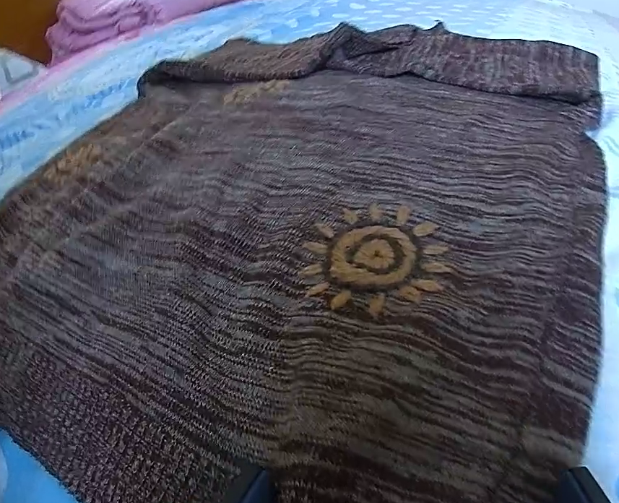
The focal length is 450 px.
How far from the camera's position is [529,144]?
8.53 inches

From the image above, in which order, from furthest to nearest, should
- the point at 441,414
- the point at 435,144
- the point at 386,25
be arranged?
the point at 386,25 → the point at 435,144 → the point at 441,414

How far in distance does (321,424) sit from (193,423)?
43 millimetres

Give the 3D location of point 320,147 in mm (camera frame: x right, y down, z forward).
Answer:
(4, -56, 234)

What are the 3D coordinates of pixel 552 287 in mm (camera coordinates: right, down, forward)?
(84, 10, 138)

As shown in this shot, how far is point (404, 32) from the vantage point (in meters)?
0.416

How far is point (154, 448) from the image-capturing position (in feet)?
0.422

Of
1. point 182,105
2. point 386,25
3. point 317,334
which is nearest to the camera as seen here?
point 317,334

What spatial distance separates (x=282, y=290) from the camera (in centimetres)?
16.0

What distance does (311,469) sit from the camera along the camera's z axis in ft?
0.367

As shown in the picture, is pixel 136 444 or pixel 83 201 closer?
pixel 136 444

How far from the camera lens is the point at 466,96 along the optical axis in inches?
11.24

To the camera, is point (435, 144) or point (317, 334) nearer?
point (317, 334)

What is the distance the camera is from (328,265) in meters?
0.164

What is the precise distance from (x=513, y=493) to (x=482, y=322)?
0.057 metres

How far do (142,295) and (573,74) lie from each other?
37.4 centimetres

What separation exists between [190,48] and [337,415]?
0.637 m

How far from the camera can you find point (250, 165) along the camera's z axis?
22.8cm

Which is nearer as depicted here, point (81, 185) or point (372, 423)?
point (372, 423)

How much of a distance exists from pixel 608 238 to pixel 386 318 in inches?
4.09

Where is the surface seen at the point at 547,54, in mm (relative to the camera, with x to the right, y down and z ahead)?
(209, -203, 354)

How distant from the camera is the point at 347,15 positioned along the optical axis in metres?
0.702

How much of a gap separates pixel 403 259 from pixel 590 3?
229.3 cm
